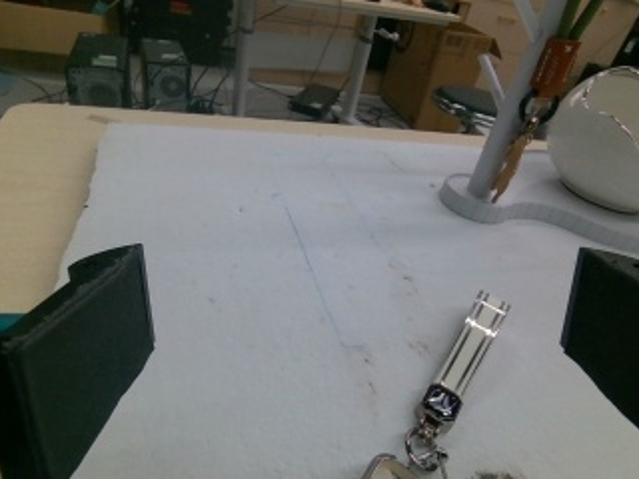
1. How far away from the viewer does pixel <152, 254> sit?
24.9 cm
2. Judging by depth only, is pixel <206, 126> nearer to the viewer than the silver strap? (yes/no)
no
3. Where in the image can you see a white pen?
I can't see the white pen here.
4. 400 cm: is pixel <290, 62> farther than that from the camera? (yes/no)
no
